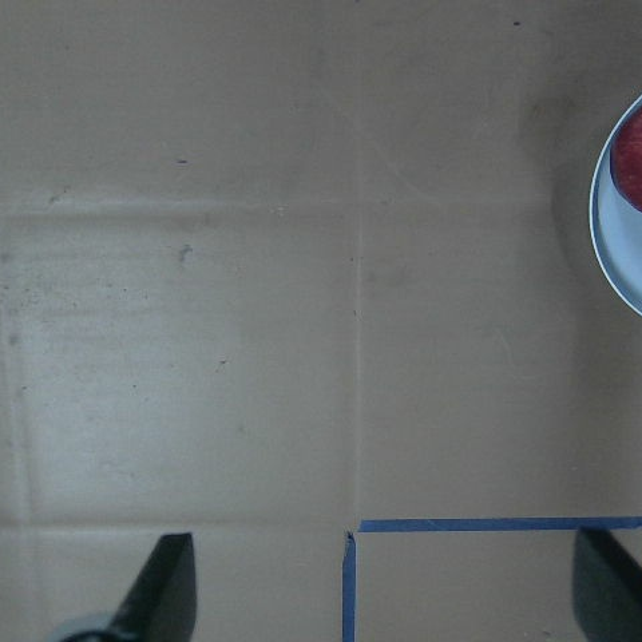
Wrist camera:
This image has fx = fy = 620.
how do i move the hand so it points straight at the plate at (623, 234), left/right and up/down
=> 187 mm to the right; 87 mm up
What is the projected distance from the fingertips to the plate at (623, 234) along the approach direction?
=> about 281 mm
